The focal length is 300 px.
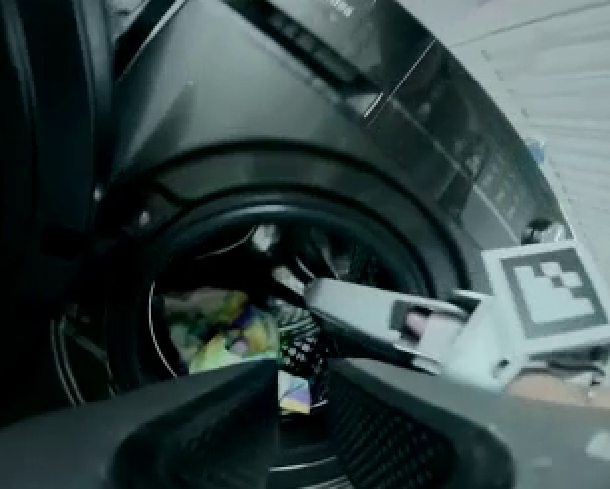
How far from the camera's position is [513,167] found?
0.30 metres

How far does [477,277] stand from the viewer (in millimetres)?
322

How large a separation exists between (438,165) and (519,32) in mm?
2360

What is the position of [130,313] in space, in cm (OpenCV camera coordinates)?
(-18.5, 7.6, 29.1)

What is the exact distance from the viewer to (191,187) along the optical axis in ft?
0.84

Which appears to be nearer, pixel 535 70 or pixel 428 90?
pixel 428 90

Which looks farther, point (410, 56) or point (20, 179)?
point (410, 56)

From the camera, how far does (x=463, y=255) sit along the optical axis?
0.31 metres

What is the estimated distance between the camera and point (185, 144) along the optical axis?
0.770 ft

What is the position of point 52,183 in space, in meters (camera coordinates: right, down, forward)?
(-0.168, -0.037, 0.161)

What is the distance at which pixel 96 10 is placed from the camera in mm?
123

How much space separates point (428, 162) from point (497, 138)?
0.10m

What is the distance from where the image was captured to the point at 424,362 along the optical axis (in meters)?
0.16

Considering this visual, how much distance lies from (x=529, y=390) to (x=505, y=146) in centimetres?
26.7

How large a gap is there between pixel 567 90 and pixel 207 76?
2.75 m

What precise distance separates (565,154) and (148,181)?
11.391 feet

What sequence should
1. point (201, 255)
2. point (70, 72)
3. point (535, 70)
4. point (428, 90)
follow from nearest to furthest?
point (70, 72)
point (428, 90)
point (201, 255)
point (535, 70)

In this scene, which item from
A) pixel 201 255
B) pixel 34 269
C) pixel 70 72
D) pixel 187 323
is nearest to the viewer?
pixel 70 72

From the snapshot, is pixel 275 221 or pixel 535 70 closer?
pixel 275 221

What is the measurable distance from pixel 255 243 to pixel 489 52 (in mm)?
2567

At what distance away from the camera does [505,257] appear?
15.9 cm

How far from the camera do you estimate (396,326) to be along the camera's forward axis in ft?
0.59

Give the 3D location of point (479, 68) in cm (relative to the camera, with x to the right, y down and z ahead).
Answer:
(158.8, -154.6, 219.6)
